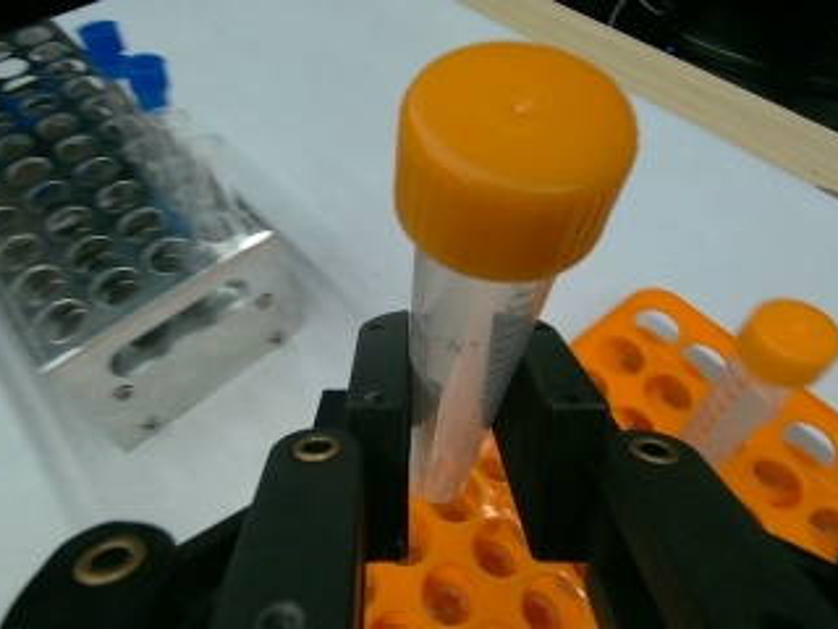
Query: If the arm must approach the orange cap near x=789, y=336 from the side without crossing over the orange-capped tube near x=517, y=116 in the image, should it come from the right or left?
Result: right
Query: If the orange cap near x=789, y=336 were shoved to the left across the picture, would it head toward the middle or the edge?
Result: the middle
Query: In a top-to-bottom list of what's in the photo, would the orange-capped tube be placed after the orange cap near x=789, y=336?
Result: no
Query: Suppose both were swapped for identical balls at the same spots. Which ball would appear larger, the orange-capped tube or the orange cap near x=789, y=336?
Result: the orange-capped tube
